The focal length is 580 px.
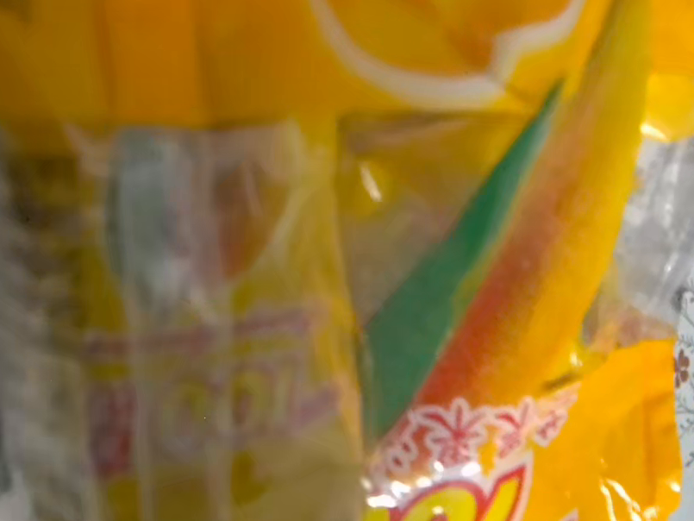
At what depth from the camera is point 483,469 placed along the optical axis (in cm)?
10.9

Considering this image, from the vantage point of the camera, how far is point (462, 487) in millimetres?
108

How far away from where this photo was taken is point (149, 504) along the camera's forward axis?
0.064 m

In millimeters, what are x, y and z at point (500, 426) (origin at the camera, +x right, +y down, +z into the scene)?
(25, 26, 108)

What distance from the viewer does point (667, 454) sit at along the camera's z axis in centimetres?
14.3

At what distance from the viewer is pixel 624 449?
0.433 ft

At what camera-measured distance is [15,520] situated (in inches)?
4.02

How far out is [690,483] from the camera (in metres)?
0.276

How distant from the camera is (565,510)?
125 millimetres

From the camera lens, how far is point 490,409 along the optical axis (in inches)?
4.16
